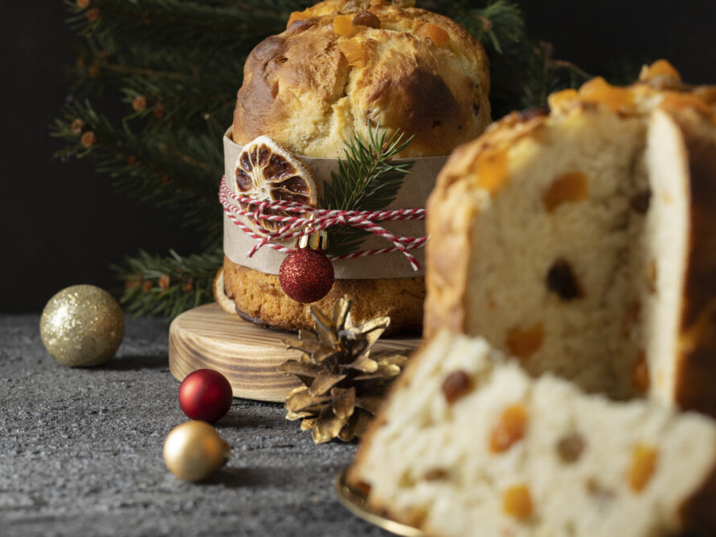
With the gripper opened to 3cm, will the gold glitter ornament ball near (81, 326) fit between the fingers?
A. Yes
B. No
B. No
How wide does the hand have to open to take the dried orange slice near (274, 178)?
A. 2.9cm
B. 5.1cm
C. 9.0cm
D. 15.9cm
B. 5.1cm
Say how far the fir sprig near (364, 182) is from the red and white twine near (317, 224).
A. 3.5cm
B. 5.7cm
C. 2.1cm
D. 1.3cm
A. 3.5cm
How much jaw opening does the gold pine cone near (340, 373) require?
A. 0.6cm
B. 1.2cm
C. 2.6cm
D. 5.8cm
D. 5.8cm
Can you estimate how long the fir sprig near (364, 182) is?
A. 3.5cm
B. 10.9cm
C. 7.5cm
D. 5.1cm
C. 7.5cm
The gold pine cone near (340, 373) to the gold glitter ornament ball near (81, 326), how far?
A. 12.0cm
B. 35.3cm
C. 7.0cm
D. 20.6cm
D. 20.6cm
